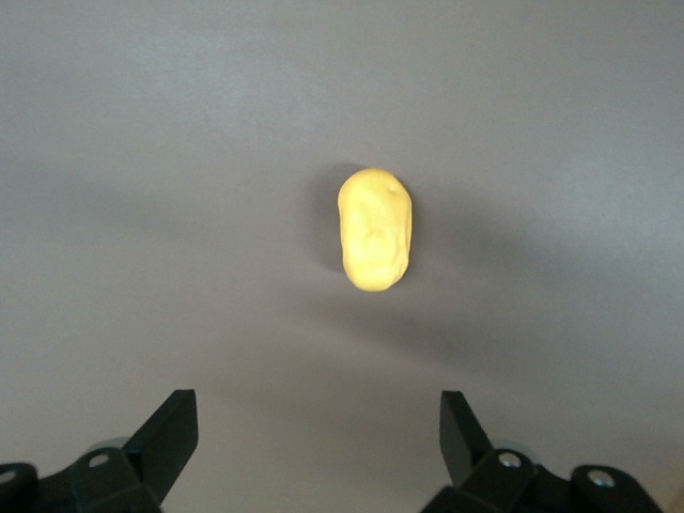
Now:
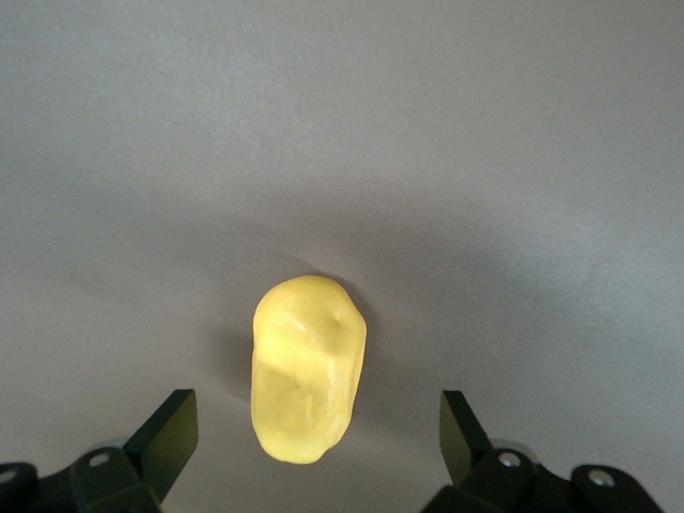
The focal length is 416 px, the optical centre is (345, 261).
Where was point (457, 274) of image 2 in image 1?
[465, 166]
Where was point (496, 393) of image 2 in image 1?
[503, 248]
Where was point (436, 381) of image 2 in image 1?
[461, 244]
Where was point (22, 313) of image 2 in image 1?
[187, 233]
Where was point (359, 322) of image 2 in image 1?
[405, 196]
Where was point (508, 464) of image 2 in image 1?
on the gripper
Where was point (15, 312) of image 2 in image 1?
[182, 233]
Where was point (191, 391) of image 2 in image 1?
on the gripper
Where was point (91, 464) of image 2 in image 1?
on the gripper
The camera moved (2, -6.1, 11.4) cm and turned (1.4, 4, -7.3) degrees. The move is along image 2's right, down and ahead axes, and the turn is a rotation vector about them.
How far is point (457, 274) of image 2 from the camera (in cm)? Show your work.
In image 1: (465, 166)
Lens distortion: small
With the camera's turn undone = (465, 166) rotated by (-1.4, -4, 7.3) degrees = (444, 192)
Parallax in y = 192 − 274 = -82 px
Pixels from centre = 192 − 261 = -69 px
Depth = (focal length × move down − pixels from centre × move ahead) ÷ parallax = (416 × (-6.1) − (-69) × 11.4) ÷ (-82) = (-2537.6 − (-786.6)) ÷ (-82) = -1751 ÷ (-82) = 21.4 cm
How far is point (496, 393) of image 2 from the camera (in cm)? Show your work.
In image 1: (503, 248)
Lens distortion: small
With the camera's turn undone = (503, 248) rotated by (-1.4, -4, 7.3) degrees = (470, 276)
Parallax in y = 276 − 393 = -117 px
Pixels from centre = 276 − 261 = 15 px
Depth = (focal length × move down − pixels from centre × move ahead) ÷ parallax = (416 × (-6.1) − 15 × 11.4) ÷ (-117) = (-2537.6 − 171) ÷ (-117) = -2708.6 ÷ (-117) = 23.2 cm
